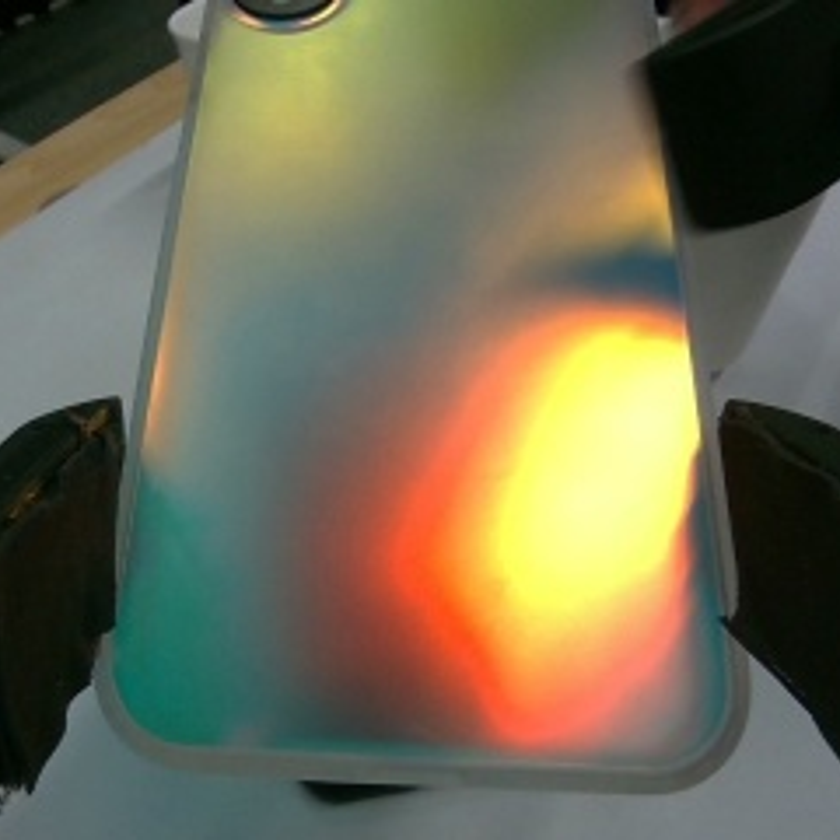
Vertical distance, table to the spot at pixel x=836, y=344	0.0 cm
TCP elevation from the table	13.8 cm
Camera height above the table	22.9 cm
